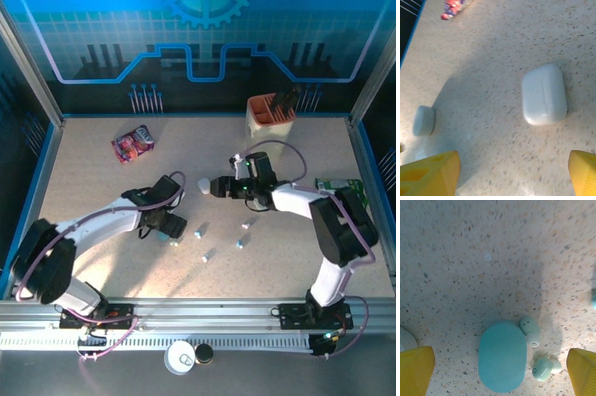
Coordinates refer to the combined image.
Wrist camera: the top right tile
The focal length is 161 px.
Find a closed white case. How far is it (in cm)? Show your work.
Pixel: (544, 95)
Endpoints: (540, 66), (546, 124)
Size in the image = √((546 - 540)² + (124 - 66)²) = 58 px
Actual size ≈ 5.8 cm
Distance from the camera = focal length · actual size / size in the image = 161 · 5.8 / 58 = 16.1 cm
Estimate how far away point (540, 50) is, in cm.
18.9
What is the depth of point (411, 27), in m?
0.578
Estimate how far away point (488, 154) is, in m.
0.202
